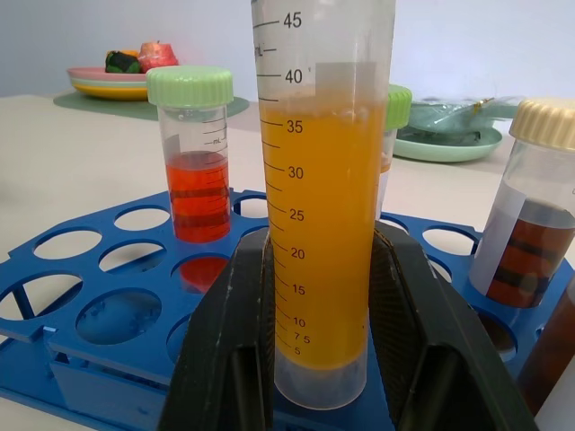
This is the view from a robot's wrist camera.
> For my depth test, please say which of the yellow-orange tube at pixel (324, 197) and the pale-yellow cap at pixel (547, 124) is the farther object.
the pale-yellow cap
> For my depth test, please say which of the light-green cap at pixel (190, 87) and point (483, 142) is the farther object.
point (483, 142)
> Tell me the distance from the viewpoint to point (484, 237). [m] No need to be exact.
0.16 meters
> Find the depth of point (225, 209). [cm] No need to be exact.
18 centimeters
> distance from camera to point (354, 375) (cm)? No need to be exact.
10 centimeters
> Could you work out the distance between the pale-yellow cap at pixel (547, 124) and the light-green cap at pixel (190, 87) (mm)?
139 millimeters
